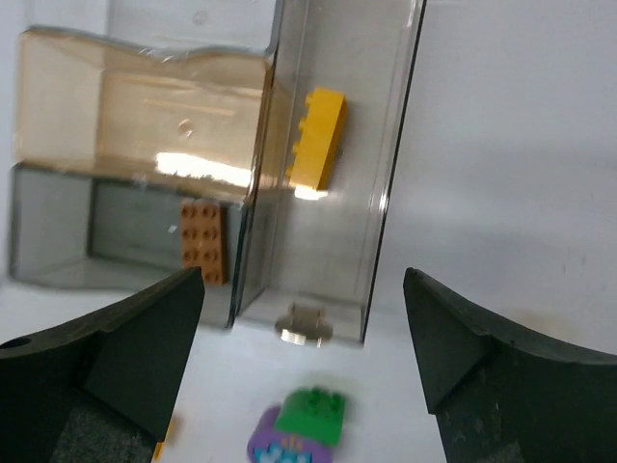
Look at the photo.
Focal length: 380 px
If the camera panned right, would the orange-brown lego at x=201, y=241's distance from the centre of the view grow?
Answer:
yes
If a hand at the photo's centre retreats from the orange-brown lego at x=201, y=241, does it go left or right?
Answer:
right
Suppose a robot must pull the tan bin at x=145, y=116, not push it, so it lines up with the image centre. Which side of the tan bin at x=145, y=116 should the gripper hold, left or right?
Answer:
right
